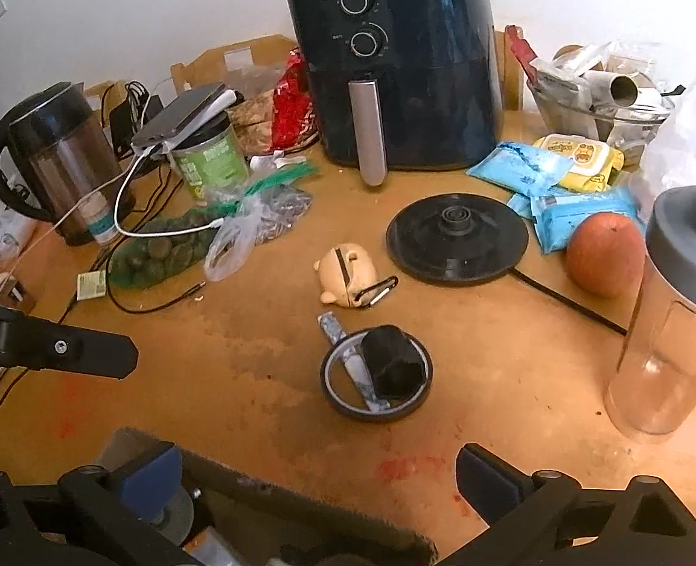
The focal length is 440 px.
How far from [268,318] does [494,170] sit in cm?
33.8

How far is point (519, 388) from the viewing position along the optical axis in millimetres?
338

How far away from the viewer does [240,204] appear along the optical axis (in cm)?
56.4

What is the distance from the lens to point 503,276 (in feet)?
1.413

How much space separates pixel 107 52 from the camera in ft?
3.466

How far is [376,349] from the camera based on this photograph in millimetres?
346

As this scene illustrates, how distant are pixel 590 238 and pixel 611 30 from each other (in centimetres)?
54.2

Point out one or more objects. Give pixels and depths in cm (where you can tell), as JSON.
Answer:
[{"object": "air fryer", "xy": [392, 69], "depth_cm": 50.0}, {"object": "black block", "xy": [392, 368], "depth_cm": 33.1}, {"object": "white container", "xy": [211, 549], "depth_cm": 23.0}, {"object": "shaker bottle", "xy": [688, 316], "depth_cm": 19.4}, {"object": "grey disc", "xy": [175, 513]}, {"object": "apple", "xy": [603, 256], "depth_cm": 35.9}]

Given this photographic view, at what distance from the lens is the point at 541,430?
0.306 m

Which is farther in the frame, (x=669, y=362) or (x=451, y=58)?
(x=451, y=58)

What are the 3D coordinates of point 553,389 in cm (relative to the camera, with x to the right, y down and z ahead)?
(16.6, 8.1, 33.0)

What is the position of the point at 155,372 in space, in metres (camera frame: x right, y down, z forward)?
(-0.196, 0.088, 0.426)

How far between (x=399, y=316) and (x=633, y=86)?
34.5 centimetres

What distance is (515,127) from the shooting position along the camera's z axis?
674mm

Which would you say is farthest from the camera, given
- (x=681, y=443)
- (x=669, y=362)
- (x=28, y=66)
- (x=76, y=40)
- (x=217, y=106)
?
(x=28, y=66)

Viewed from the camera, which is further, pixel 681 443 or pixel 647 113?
pixel 647 113

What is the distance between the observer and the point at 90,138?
0.625 metres

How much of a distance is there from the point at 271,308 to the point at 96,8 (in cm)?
113.8
